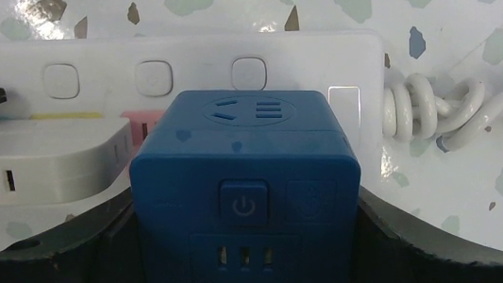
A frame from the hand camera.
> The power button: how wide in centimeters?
1.2 cm
